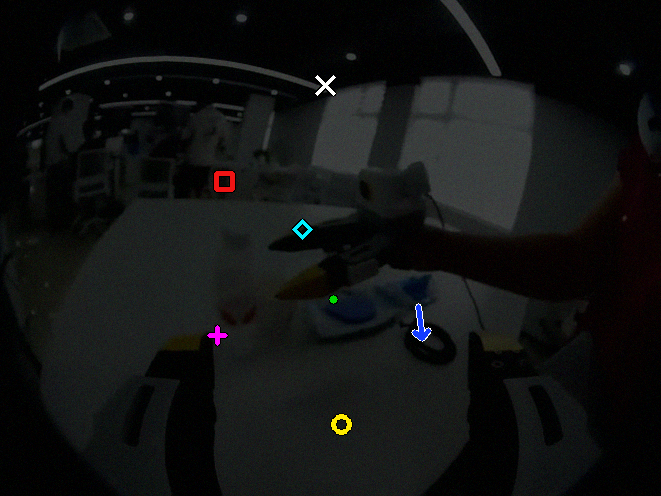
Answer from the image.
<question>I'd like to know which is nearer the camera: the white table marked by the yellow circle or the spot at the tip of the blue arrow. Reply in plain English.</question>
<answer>Between the white table marked by the yellow circle and the spot at the tip of the blue arrow, the lens is nearest to the white table marked by the yellow circle.</answer>
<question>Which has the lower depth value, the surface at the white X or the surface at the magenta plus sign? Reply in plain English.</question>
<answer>When the surface at the white X and the surface at the magenta plus sign are compared by distance to the camera, the closer is the surface at the magenta plus sign.</answer>
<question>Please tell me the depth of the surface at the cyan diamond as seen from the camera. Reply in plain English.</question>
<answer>The distance between the camera and the surface at the cyan diamond comes out to 271 millimetres.</answer>
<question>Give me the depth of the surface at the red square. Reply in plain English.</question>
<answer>From where the picture was taken, the surface at the red square is about 2839 millimetres away.</answer>
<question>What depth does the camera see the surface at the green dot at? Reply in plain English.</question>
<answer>Measured from the camera, the surface at the green dot is 426 millimetres away.</answer>
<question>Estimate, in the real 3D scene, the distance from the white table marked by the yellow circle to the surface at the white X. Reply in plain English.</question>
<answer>The white table marked by the yellow circle and the surface at the white X sit about 5210 millimetres from each other.</answer>
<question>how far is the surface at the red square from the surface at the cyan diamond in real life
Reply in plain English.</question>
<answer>The surface at the red square lies at a distance from the surface at the cyan diamond of about 3180 millimetres.</answer>
